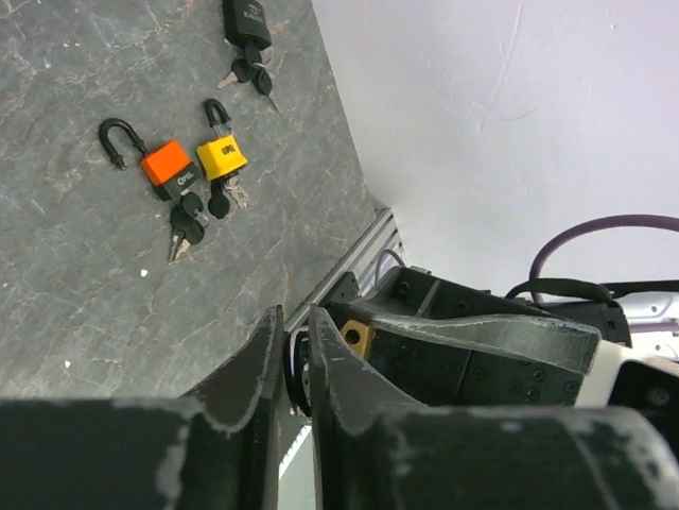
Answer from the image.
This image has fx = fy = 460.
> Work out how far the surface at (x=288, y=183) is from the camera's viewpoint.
59.3 centimeters.
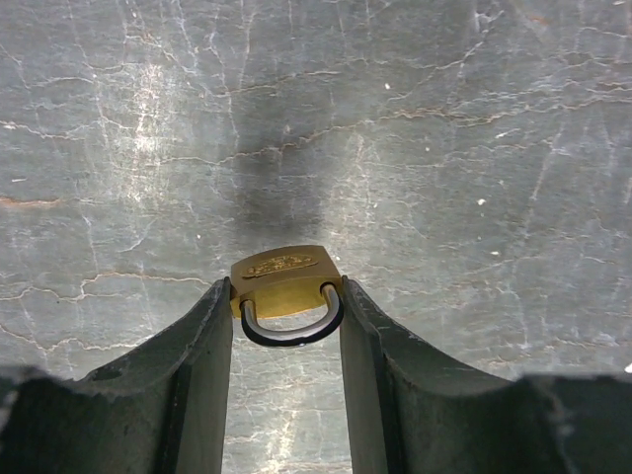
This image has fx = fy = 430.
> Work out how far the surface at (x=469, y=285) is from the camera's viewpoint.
19.7 centimeters.
